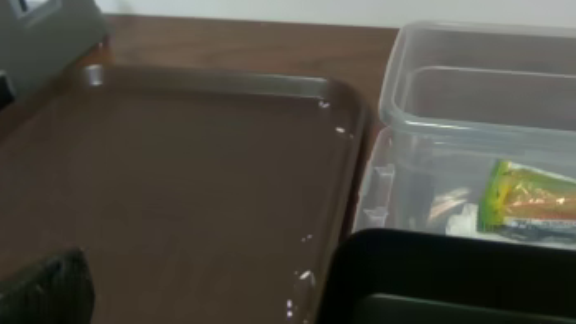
distance from fingertips to the black tray near 421,290 (m) = 0.21
side shift to align with the green-and-yellow wrapper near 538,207 (m; use signs: + is left) = -0.11
the green-and-yellow wrapper approach-axis distance ahead of gripper (m) = 0.18
